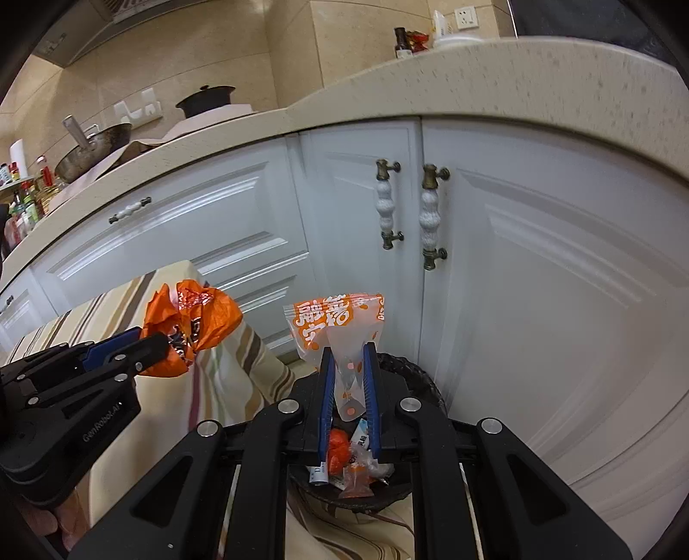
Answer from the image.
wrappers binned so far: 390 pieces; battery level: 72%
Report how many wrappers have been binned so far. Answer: 390 pieces
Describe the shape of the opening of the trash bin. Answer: The opening of the trash bin is round.
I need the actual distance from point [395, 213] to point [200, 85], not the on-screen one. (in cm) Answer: 104.7 centimetres
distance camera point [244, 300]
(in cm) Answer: Roughly 68.5 centimetres.
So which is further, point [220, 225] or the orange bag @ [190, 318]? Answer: It would be point [220, 225].
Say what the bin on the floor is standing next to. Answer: the white kitchen cabinets
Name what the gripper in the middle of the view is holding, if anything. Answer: a clear and orange plastic wrapper
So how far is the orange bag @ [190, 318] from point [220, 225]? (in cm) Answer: Just about 46.5 centimetres.
